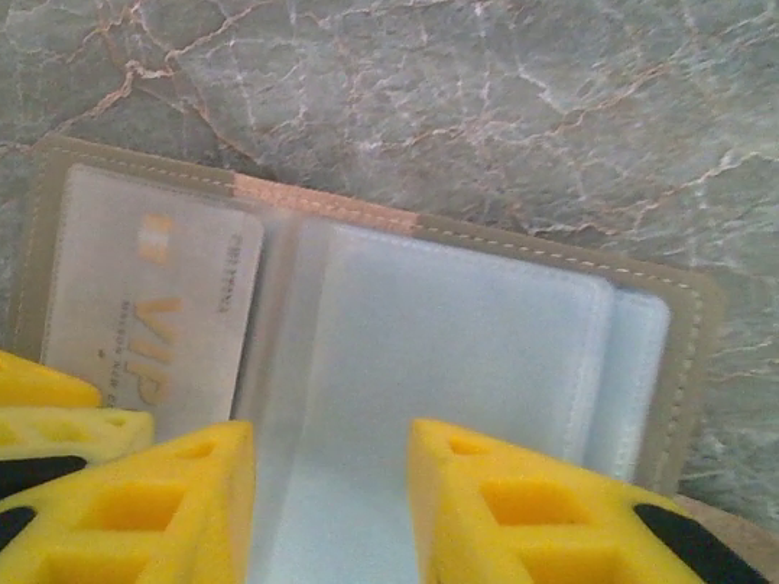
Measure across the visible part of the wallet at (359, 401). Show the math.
Real size: about 16.5 cm
Edge pixels: (11, 327), (680, 470)
Size in pixels = sqrt((680 - 11)^2 + (470 - 327)^2) = 684 px
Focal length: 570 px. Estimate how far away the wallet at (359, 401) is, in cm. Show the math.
Depth = focal length * real size / size in pixels = 570 * 16.5 / 684 = 13.8 cm
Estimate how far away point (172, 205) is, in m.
0.14
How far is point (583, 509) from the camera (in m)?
0.06
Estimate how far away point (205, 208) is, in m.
0.14
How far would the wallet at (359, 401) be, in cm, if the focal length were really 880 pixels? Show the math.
Depth = focal length * real size / size in pixels = 880 * 16.5 / 684 = 21.2 cm
